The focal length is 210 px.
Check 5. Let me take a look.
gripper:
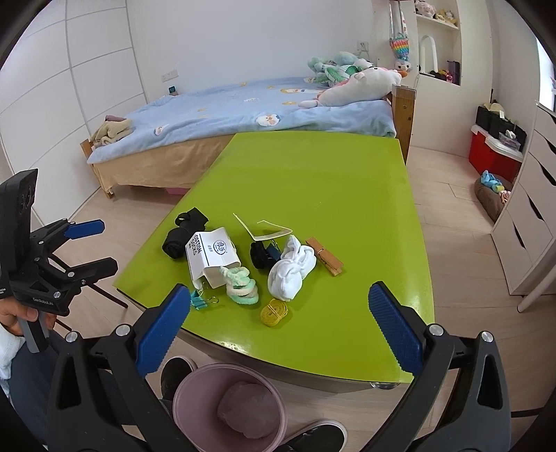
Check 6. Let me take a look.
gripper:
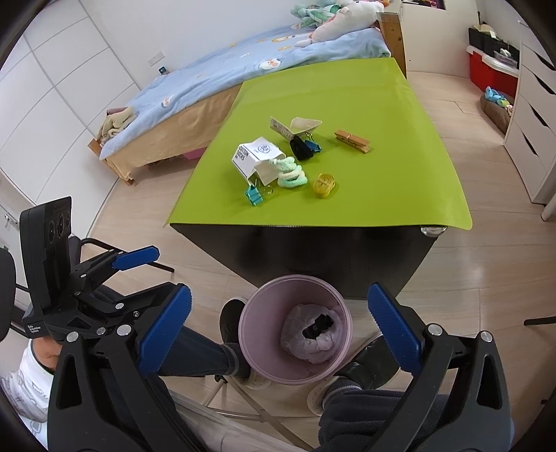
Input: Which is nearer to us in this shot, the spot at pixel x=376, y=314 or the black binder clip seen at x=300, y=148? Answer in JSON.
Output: {"value": "spot at pixel x=376, y=314"}
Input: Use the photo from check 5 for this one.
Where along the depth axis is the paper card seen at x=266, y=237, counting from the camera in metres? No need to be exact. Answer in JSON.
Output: {"value_m": 0.24}
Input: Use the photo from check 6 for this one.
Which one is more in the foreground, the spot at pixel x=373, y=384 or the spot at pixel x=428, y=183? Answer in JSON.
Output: {"value": "spot at pixel x=428, y=183"}
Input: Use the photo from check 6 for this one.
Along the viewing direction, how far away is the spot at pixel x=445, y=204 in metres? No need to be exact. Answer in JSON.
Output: {"value_m": 0.19}
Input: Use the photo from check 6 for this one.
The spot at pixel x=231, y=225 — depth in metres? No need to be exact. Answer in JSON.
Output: {"value_m": 0.28}
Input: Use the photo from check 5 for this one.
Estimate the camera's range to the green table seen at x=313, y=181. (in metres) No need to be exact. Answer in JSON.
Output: {"value_m": 0.39}
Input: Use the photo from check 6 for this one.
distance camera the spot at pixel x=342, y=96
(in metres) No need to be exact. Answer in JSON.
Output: {"value_m": 0.36}
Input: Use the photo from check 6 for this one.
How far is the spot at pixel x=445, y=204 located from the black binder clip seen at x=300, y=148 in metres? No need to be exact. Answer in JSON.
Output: {"value_m": 0.20}
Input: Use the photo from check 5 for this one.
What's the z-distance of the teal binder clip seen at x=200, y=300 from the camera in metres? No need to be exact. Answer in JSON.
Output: {"value_m": 0.22}
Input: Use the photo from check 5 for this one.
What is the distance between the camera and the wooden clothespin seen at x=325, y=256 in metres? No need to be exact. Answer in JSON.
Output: {"value_m": 0.25}
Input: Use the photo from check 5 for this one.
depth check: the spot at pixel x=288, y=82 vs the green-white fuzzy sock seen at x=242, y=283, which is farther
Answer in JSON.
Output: {"value": "spot at pixel x=288, y=82"}
